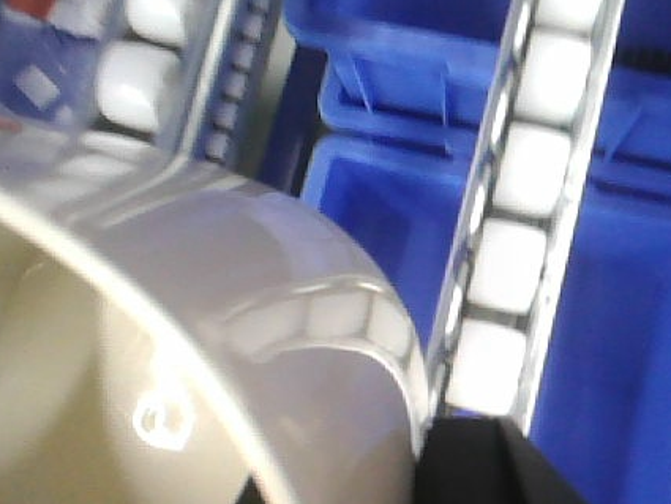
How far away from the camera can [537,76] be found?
276 mm

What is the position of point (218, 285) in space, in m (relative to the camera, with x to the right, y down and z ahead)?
(-0.013, 0.004, 0.086)

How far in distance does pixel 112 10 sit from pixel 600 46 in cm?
18.7

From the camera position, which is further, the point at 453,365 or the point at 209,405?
the point at 453,365

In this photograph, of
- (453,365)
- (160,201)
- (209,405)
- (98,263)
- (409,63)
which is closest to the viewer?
(98,263)

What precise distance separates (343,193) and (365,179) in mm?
25

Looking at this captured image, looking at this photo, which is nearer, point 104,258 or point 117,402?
point 104,258

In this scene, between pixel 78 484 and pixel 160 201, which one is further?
pixel 78 484

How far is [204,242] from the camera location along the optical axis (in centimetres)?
9.3

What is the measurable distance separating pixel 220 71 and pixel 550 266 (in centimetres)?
15.4

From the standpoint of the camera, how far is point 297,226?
11.9 cm

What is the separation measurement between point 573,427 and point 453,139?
280 millimetres

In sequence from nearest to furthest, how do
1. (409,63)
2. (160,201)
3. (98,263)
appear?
(98,263) → (160,201) → (409,63)

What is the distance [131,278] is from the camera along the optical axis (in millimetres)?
74

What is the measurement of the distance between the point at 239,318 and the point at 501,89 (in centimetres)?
22.1

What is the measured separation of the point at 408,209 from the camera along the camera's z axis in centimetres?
72.5

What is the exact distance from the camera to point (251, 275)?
9.3 cm

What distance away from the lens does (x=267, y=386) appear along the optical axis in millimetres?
79

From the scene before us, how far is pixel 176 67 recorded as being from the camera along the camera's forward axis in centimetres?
29.1

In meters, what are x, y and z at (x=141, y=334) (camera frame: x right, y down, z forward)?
(-0.040, 0.017, 0.165)

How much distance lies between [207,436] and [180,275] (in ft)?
0.283

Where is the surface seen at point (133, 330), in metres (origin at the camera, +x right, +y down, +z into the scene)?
(-0.041, 0.016, 0.166)

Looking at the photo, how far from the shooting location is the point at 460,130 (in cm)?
65.4
